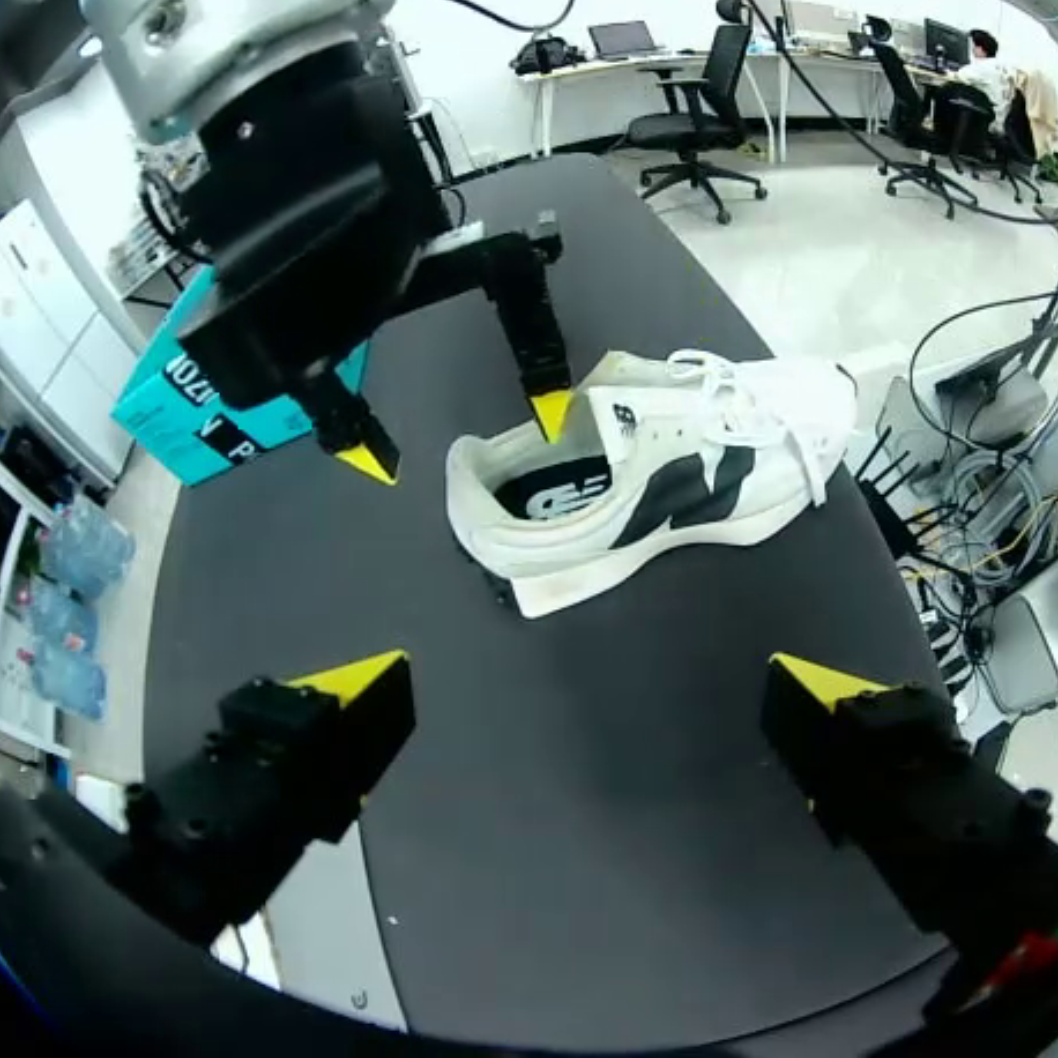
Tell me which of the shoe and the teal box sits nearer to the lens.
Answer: The shoe
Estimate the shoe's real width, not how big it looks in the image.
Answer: Approximately 13.0 centimetres
